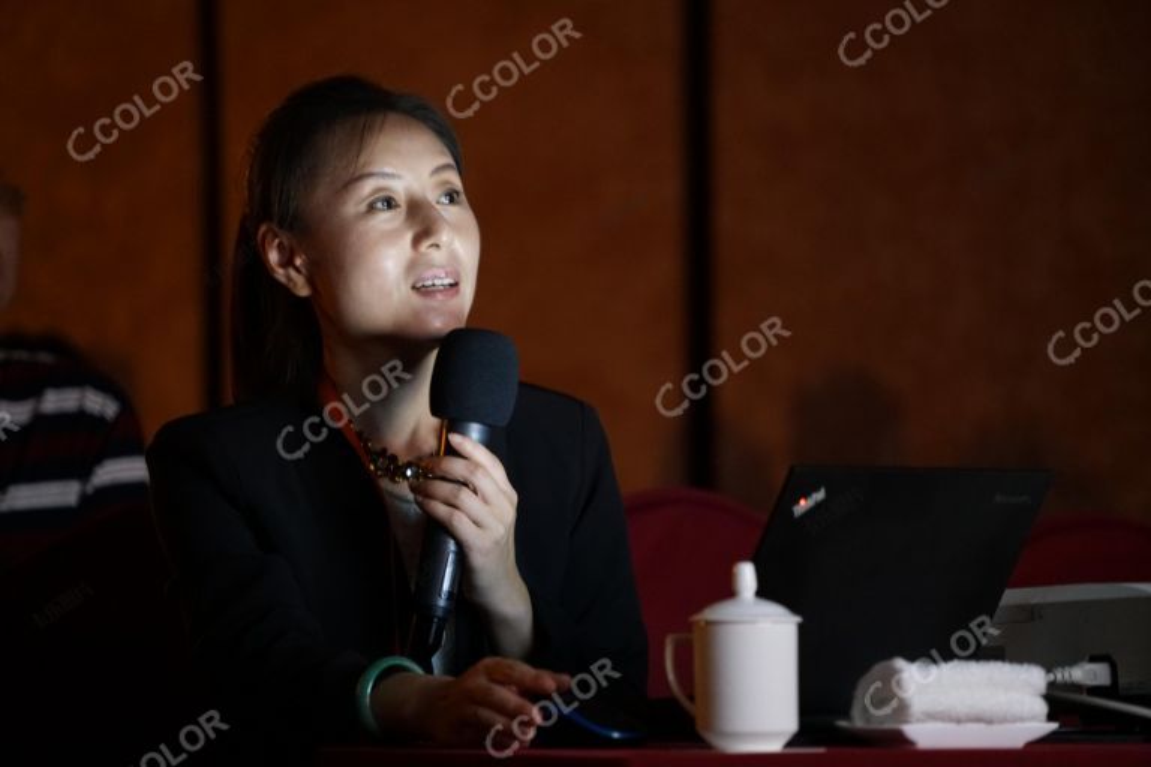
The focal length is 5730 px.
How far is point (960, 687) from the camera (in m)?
4.37
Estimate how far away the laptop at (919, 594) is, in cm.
446.5
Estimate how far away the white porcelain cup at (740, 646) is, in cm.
433.3
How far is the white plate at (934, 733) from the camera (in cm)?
435.7
